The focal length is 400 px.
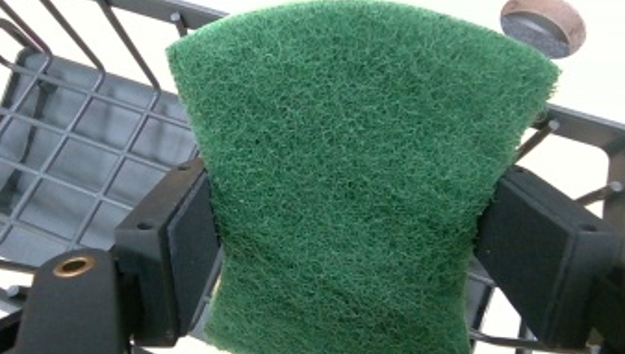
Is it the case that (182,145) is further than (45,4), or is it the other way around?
(182,145)

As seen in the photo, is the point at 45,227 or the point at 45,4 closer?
the point at 45,4

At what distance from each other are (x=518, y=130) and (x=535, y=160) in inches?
5.97

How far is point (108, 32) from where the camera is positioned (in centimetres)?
23.8

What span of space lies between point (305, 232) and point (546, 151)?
17.9cm

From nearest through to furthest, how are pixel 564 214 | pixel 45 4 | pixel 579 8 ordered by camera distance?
pixel 564 214
pixel 45 4
pixel 579 8

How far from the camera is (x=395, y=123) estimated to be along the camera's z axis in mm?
75

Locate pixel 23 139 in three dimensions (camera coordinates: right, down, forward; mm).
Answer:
(-130, -17, 179)

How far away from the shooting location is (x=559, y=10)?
24.7 cm

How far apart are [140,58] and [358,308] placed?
0.121m

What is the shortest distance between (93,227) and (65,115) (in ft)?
0.171

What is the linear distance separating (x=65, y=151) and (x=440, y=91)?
0.555ft

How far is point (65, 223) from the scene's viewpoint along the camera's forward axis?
17.7 centimetres

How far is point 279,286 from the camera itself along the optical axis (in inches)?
3.39

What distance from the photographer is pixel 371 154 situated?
0.077 metres

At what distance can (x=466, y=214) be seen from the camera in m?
0.081

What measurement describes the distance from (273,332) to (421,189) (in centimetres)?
4.5

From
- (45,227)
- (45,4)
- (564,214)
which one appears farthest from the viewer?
(45,227)

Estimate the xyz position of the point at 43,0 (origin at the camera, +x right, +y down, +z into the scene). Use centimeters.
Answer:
(-9.0, -5.9, 13.3)

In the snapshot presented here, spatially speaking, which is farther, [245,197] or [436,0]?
[436,0]

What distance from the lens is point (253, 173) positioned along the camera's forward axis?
8.0 centimetres

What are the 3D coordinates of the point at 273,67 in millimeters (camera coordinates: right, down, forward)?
(-7, -20, 73)

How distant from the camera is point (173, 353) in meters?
0.178
